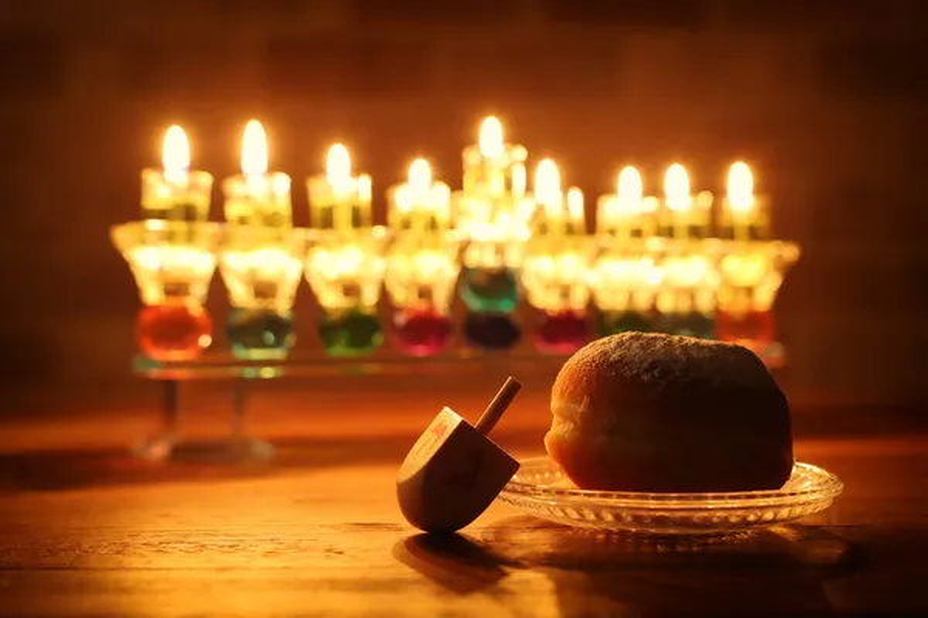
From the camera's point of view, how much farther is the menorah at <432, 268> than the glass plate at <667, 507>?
approximately 0.432m
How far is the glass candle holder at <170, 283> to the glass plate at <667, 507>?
approximately 0.421m
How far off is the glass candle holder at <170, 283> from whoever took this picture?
approximately 1.113m
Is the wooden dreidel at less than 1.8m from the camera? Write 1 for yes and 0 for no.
1
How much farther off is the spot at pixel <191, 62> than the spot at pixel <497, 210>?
approximately 0.340m
